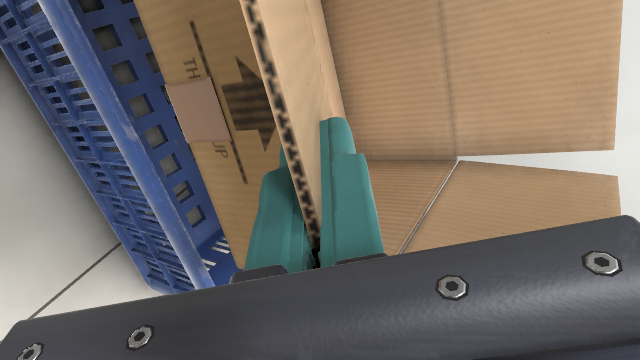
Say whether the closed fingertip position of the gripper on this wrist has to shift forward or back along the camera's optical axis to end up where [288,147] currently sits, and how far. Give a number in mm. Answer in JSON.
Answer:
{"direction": "back", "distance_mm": 64}

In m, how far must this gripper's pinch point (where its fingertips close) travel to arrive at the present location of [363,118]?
0.369

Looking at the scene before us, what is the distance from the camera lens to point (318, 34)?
1.531 feet

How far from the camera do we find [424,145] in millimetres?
483

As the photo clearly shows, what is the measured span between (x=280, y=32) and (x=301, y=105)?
0.76 inches

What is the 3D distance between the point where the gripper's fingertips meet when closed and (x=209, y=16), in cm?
15.2

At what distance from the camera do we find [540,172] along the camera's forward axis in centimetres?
41.5

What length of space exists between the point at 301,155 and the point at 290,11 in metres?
0.060

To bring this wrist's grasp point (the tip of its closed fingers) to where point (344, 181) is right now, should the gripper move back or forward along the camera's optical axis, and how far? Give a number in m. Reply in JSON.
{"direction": "back", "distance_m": 0.043}

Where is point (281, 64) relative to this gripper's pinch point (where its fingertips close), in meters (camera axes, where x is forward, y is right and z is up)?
(-0.065, -0.009, 0.012)

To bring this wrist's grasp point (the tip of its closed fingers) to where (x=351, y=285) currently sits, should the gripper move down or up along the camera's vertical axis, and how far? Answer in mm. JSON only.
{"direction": "down", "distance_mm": 31}

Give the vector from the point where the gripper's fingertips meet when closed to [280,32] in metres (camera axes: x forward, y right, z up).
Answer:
(-0.056, -0.010, 0.022)

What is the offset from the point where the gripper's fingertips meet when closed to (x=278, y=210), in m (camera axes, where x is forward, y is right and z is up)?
(-0.047, -0.011, -0.022)

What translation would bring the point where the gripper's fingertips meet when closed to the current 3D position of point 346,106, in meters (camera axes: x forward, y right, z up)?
(0.364, 0.035, 0.083)

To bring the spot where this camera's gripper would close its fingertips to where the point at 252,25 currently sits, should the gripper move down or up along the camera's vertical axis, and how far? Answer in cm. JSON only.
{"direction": "up", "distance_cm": 1.7}

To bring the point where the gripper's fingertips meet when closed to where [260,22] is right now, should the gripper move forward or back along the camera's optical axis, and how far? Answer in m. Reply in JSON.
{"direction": "back", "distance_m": 0.074}

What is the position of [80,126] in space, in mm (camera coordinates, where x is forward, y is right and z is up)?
(378, -230, 51)

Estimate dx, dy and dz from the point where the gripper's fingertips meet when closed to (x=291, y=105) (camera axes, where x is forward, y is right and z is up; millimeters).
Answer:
(-63, -6, 3)

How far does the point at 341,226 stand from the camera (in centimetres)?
9.3

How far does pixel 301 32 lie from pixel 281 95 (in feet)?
0.240
